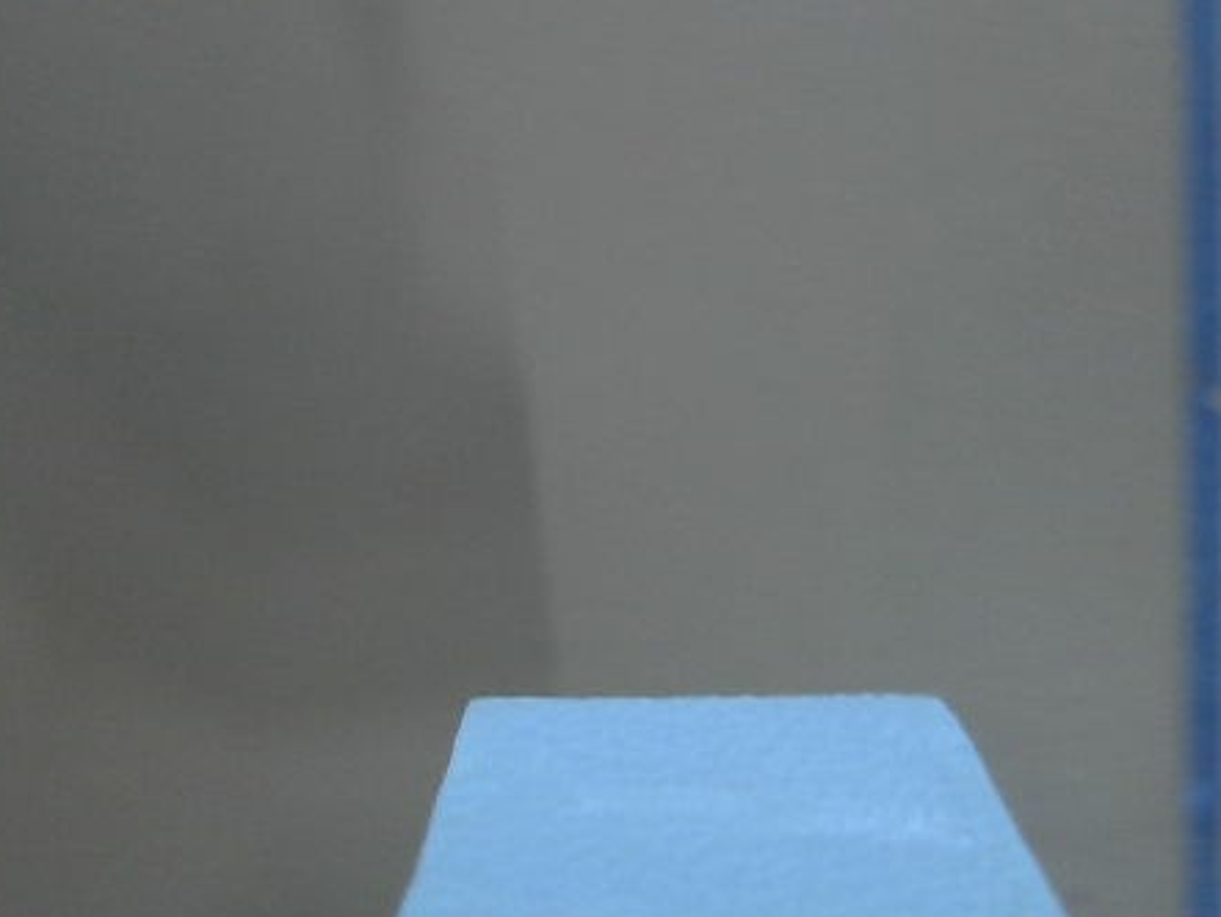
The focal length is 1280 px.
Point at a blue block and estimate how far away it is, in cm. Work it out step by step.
Position in the image: (736, 874)
Edges: (418, 867), (1042, 867)
Span in the image = 1042 − 418 = 624 px
Real span ≈ 6.8 cm
Depth = focal length × real span / span in the image = 1280 × 6.8 / 624 = 13.9 cm
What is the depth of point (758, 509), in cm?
25.4
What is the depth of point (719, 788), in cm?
15.2
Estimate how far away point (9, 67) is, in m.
0.232
